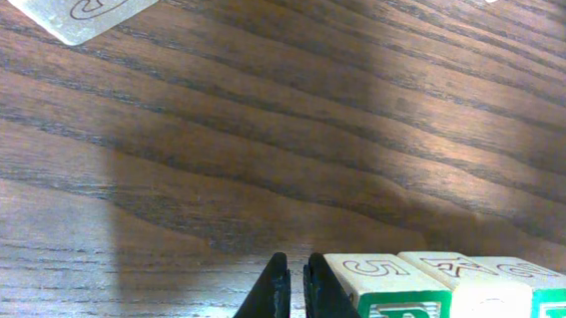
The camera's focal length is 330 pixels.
1. Is the surface at (106,123) more in the foreground than the surface at (510,30)? True or false?
True
2. Is the surface at (64,198) more distant from the camera than 3 inches? True or false?
True
3. I'd like the distance from the camera to the surface at (229,261). In inches, please. No need to be exact. Say it as you would aloud.
Four inches
4. Let me know the depth of the surface at (318,124). In inches, please. No need to be exact. Say it as you would aloud.
Four inches
5. Quick one: depth of the surface at (249,203)? In inches, please. No need to be exact. Say it as you would aloud.
Four inches
6. Estimate depth: the surface at (287,246). In inches, please. No need to be exact. Say it as you would aloud.
Four inches
